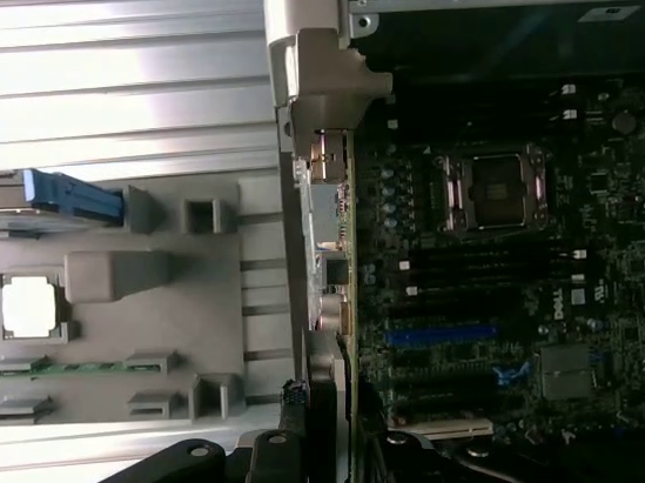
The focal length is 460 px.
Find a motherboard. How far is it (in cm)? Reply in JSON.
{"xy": [511, 277], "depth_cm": 39.1}
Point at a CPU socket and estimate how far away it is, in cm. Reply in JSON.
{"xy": [495, 192], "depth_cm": 38.7}
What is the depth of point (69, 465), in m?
0.406
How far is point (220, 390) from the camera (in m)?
0.384
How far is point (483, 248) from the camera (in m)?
0.388
